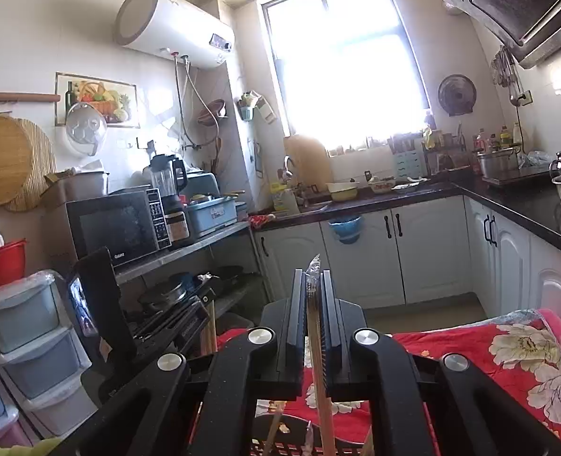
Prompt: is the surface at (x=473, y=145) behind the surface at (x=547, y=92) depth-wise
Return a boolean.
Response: True

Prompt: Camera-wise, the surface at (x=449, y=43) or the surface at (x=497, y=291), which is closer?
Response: The surface at (x=497, y=291), it seems.

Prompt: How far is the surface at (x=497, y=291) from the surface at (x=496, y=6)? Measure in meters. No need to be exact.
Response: Looks like 1.3 meters.

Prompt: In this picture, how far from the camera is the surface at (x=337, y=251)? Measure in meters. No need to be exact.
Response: Looks like 1.6 meters.

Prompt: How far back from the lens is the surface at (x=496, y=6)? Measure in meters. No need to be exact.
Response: The camera is 0.7 meters from the surface at (x=496, y=6).

